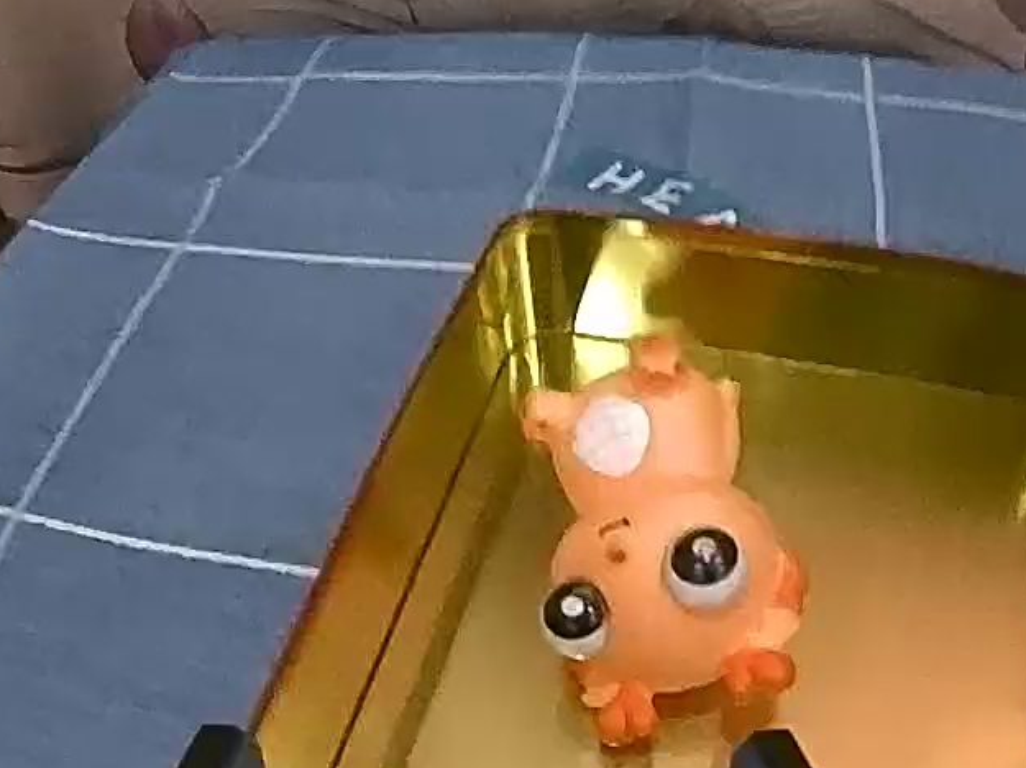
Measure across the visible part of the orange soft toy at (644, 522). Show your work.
Physical span ~ 7.2 cm
Edge pixels: (594, 383), (704, 685)
Apparent span = sqrt((704 - 594)**2 + (685 - 383)**2) = 321 px
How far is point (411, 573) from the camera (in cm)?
24.2
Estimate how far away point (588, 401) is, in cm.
23.0
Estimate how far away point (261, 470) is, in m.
0.286
